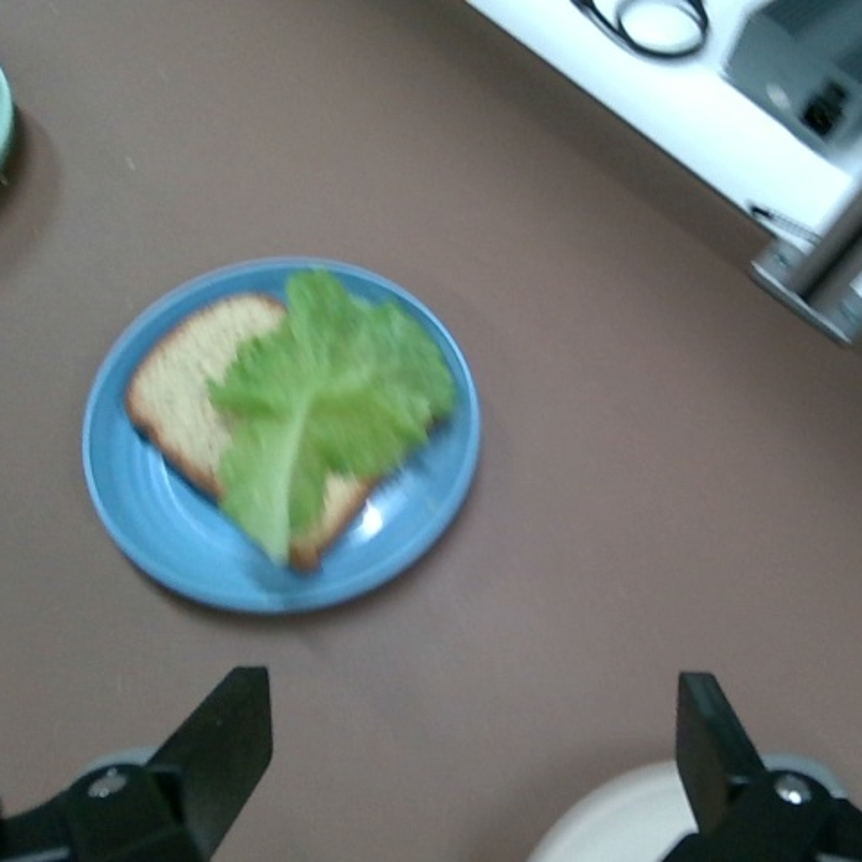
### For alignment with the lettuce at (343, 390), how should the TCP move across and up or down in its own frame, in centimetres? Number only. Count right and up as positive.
-7.8, 6.0

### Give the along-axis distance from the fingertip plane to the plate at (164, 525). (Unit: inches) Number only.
6.9

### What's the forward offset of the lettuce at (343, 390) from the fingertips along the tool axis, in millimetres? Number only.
192

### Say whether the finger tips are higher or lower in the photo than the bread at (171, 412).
lower

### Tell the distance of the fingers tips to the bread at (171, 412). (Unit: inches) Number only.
10.3

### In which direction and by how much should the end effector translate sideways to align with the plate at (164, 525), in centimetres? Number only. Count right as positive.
-16.4

